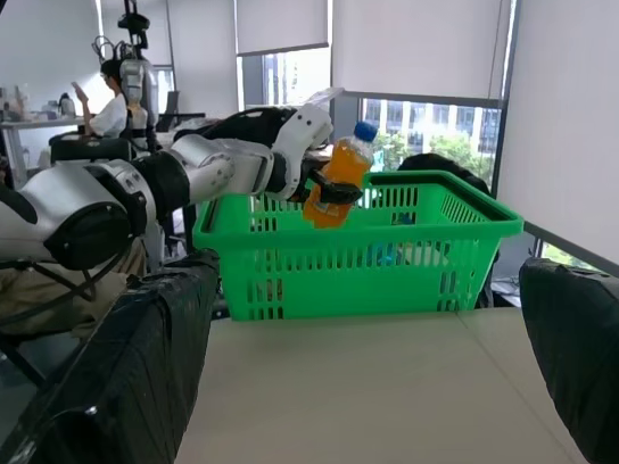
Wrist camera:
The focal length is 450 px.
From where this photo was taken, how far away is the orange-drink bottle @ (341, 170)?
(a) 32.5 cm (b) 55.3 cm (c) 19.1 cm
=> b
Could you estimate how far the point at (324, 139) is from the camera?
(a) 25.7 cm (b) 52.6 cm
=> b
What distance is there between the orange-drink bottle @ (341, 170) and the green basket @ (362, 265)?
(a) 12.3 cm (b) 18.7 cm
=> a
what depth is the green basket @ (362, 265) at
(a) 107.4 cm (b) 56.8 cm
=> b
